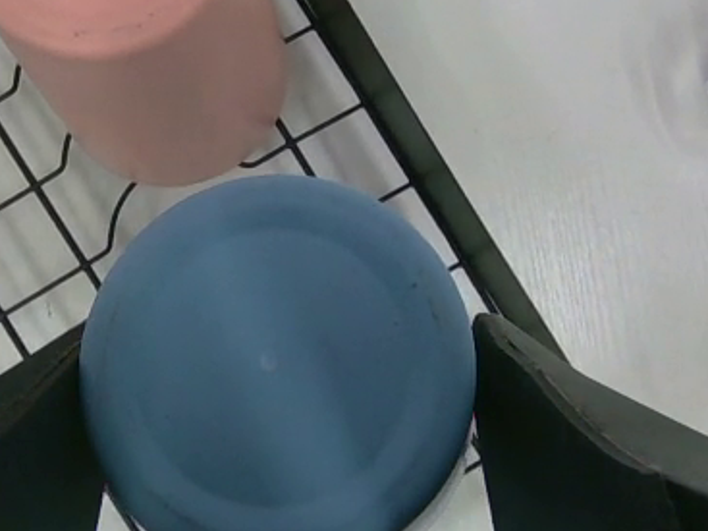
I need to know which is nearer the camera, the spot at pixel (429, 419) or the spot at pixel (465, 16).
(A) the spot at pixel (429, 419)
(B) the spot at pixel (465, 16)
(A) the spot at pixel (429, 419)
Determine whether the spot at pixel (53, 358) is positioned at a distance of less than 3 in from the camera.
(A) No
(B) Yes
(A) No
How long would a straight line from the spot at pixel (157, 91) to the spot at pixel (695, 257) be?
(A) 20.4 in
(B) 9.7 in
(B) 9.7 in
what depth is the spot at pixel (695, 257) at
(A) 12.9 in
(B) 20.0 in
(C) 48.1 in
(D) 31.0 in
(A) 12.9 in
